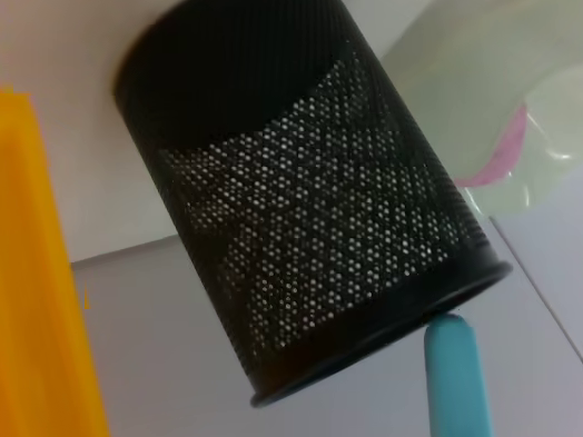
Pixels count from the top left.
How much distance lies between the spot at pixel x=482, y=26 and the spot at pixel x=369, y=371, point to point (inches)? 7.4 inches
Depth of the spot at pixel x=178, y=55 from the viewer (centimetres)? 18.7 centimetres
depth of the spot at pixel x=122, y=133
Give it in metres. 0.232 metres
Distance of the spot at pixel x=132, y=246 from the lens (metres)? 0.338 metres
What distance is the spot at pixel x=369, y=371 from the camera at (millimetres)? 364 millimetres
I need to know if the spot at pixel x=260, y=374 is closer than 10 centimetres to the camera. no
